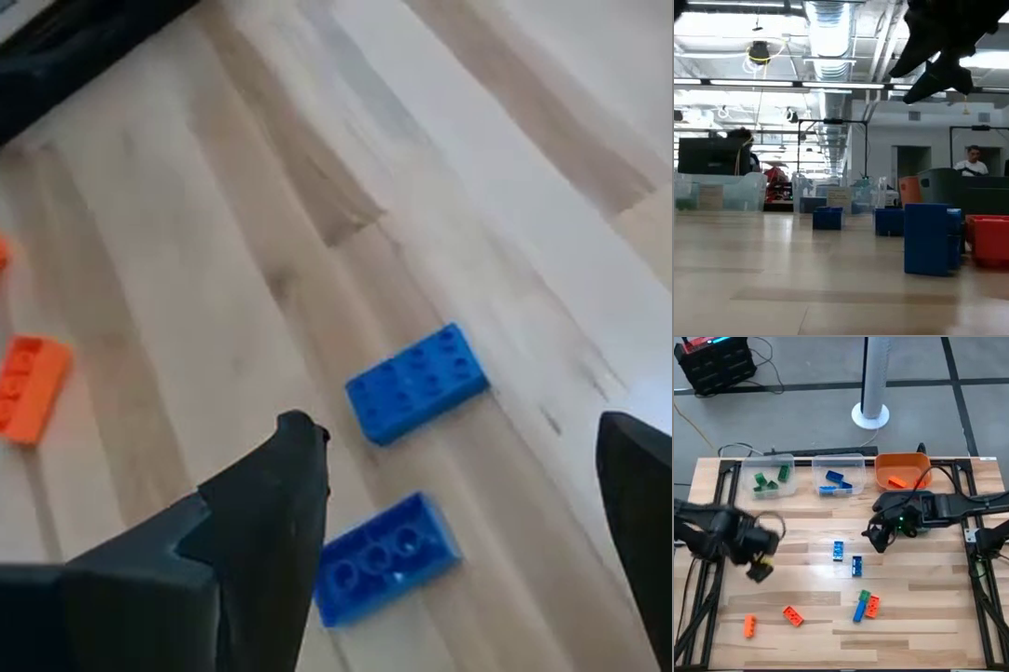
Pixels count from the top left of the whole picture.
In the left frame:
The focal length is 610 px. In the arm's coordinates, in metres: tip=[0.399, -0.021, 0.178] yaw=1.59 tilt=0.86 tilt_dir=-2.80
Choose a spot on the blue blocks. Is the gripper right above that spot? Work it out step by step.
Blue blocks: pixel (385, 553)
Spot straight below the gripper: (569, 551)
Error right in the image ≈ -0.078 m
Error up in the image ≈ -0.001 m
Image right, in the arm's axes = (cos(yaw), sin(yaw)) = (cos(1.59), sin(1.59)) = (-0.019, 1.000)
Image up, in the arm's axes = (-sin(yaw), cos(yaw)) = (-1.000, -0.019)
Move = error right * image right + error up * image up = -0.078 * (-0.019, 1.000) + (-0.001) * (-1.000, -0.019) = (0.002, -0.078) m
Goal = tip + move = (0.399, -0.021) + (0.002, -0.078) = (0.401, -0.099) m
Length of the move = sqrt(0.002^2 + (-0.078)^2) = 0.078 m
Lined up (within 0.02 m)? 0.078 >= 0.02, so no
